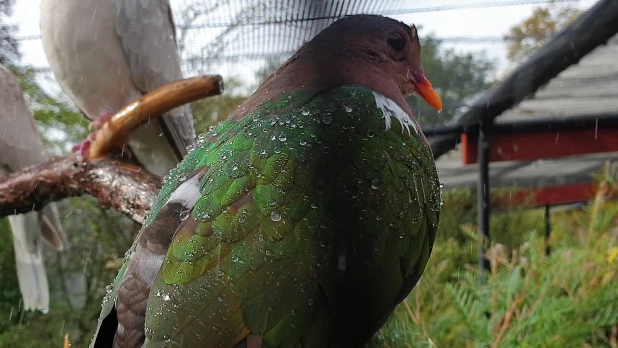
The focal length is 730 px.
Find the depth of the black metal pole at (484,192). Tell me briefly. -> Depth: 4.66 m.
